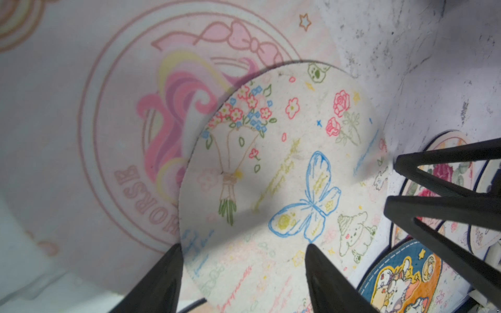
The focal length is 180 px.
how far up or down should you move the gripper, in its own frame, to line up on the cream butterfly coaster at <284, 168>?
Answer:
Move the gripper 1.1 in up.
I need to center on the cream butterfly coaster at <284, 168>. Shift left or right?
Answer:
The answer is right.
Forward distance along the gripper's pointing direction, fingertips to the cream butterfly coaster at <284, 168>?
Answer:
The cream butterfly coaster at <284, 168>: 1.4 in.
